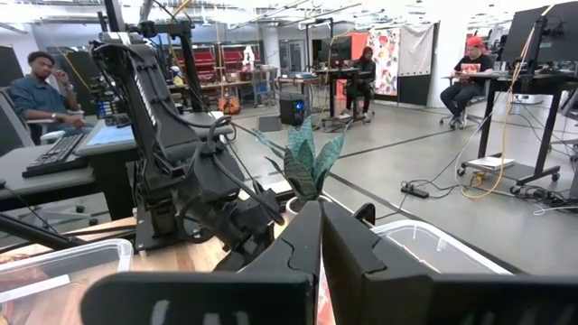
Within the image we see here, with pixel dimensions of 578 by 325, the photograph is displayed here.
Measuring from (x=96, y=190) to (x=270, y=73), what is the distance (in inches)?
201.46

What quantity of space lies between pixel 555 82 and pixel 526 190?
3.268 feet

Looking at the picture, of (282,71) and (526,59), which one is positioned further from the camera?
(282,71)

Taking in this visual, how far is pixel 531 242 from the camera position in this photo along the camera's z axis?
6.569 feet

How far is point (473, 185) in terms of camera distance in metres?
2.87

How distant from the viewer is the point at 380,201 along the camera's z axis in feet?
8.79

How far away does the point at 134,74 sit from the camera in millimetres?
435

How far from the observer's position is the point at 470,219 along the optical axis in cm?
231.5

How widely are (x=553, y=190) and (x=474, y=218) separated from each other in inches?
35.79

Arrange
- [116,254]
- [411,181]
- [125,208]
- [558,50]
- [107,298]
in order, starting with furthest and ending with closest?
[411,181], [558,50], [125,208], [116,254], [107,298]

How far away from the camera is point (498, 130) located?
3640 mm

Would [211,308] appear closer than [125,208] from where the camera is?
Yes

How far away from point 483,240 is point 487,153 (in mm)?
1767

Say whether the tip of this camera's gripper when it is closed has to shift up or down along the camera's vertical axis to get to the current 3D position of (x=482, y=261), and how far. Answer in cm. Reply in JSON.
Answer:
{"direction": "down", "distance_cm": 8.3}

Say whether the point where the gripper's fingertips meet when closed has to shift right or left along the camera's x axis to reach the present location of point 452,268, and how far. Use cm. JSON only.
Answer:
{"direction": "right", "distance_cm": 17.5}

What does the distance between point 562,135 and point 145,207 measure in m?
4.29

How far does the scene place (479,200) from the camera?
2.60m

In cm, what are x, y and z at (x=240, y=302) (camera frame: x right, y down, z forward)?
(-0.6, 1.6, 3.4)

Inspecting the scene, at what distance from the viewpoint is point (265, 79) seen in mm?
5651

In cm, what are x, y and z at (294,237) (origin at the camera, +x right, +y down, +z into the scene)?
(0.0, 1.9, 7.5)

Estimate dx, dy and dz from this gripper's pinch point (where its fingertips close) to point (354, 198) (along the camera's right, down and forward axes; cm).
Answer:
(56.1, 29.8, 266.8)

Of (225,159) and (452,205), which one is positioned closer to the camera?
(225,159)

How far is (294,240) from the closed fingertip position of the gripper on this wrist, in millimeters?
37

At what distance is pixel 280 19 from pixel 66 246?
5661mm

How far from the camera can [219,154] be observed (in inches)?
15.87

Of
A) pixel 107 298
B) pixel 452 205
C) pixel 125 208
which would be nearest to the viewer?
pixel 107 298

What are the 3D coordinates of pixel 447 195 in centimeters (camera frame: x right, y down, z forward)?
(143.4, 28.8, 272.8)
